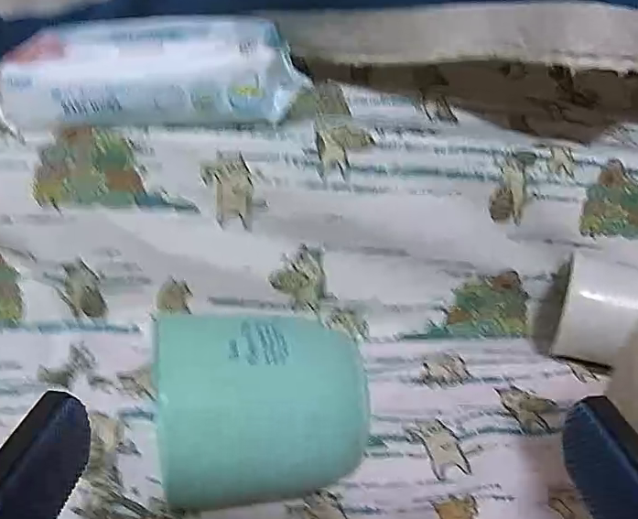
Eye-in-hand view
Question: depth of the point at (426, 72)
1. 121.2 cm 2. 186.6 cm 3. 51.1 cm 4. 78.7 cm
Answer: 3. 51.1 cm

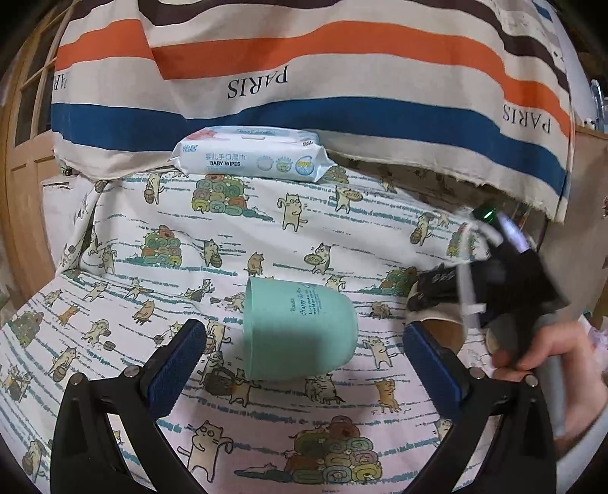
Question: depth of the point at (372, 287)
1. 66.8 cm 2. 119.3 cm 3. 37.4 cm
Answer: 3. 37.4 cm

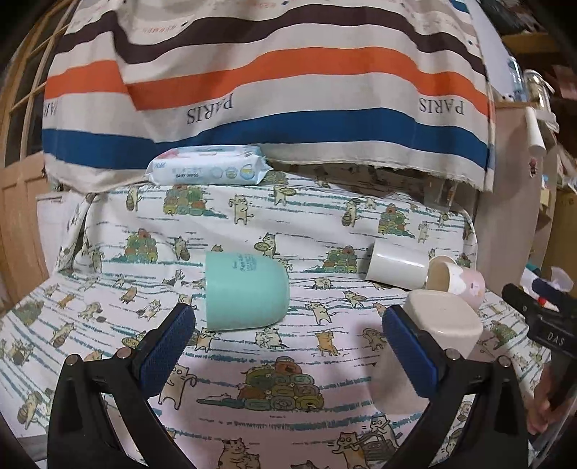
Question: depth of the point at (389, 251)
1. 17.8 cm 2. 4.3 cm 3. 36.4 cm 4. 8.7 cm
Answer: 3. 36.4 cm

